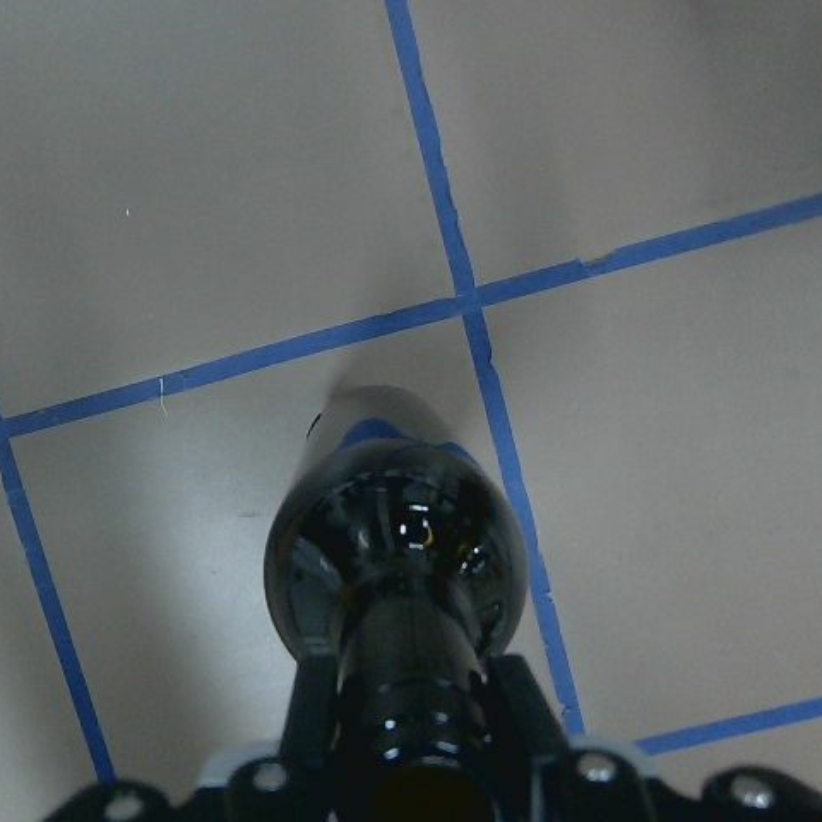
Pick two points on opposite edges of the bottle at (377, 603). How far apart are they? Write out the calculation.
Real size ≈ 6.6 cm
Opposite edges: (269, 603), (523, 603)
Size in pixels = 523 − 269 = 254 px
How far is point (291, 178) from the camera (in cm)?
37.5
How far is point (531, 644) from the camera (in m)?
0.395
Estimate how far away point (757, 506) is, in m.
0.382
